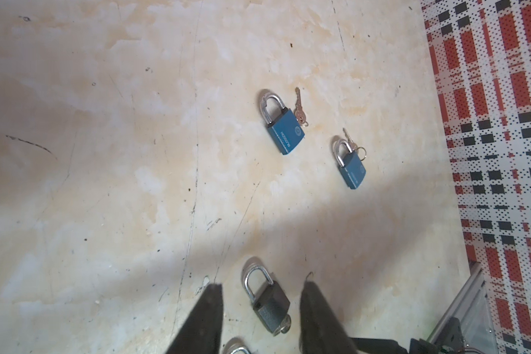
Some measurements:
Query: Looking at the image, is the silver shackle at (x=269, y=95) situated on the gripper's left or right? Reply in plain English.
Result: In the photo, the silver shackle at (x=269, y=95) is found to the right of the gripper.
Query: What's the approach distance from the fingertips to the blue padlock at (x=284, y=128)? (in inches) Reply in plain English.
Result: In the gripper's forward direction, the gap from the tips to the blue padlock at (x=284, y=128) measures 7.7 in.
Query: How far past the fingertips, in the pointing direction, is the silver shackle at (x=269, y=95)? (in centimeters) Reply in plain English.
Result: Moving straight along its axis, the tool tip reaches the level of the silver shackle at (x=269, y=95) after 21.2 cm.
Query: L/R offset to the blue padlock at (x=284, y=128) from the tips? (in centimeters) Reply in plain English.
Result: The off-center distance of the blue padlock at (x=284, y=128) from the gripper centerline is 2.9 cm to the right.
